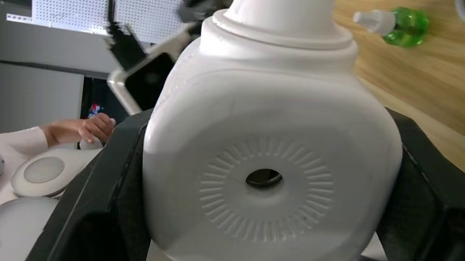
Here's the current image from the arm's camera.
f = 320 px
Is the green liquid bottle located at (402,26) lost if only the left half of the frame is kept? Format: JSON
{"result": "yes"}

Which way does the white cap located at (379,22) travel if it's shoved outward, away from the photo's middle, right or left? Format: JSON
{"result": "right"}

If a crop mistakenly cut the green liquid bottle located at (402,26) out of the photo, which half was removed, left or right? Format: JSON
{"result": "right"}

